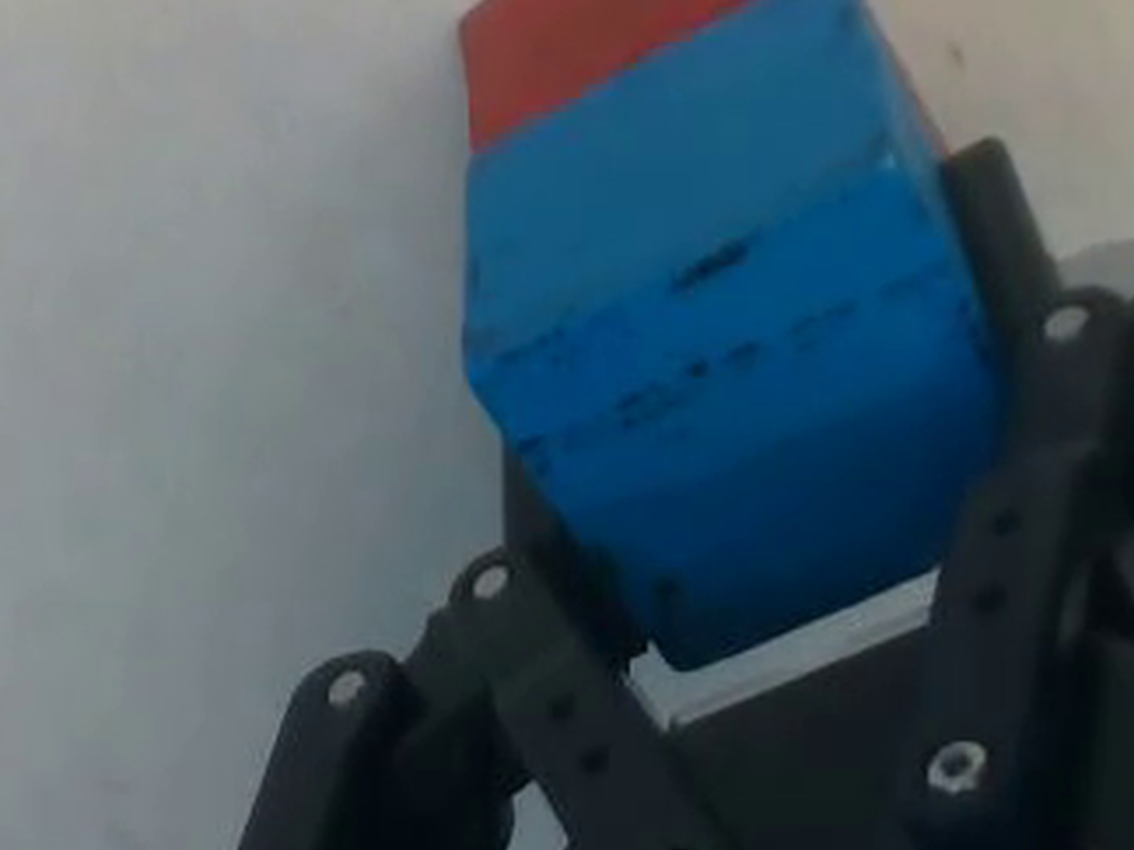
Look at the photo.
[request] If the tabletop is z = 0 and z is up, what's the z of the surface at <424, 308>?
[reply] about 0.0 cm
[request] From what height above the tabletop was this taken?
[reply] about 28.9 cm
